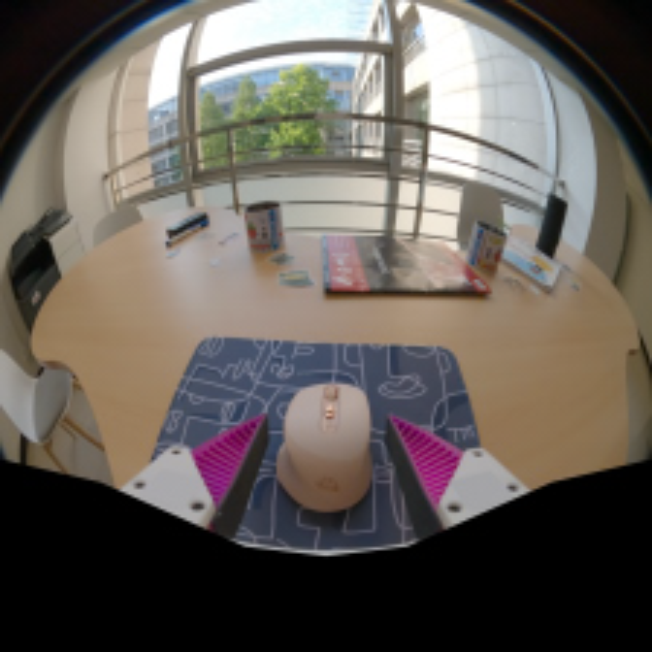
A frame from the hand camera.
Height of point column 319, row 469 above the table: 1.8 in
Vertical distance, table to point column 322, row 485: 1.4 in
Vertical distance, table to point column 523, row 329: 0.0 in
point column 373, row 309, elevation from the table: 0.0 in
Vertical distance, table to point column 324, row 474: 1.7 in
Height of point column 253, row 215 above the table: 2.9 in
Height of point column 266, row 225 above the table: 2.0 in
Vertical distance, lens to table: 8.3 in
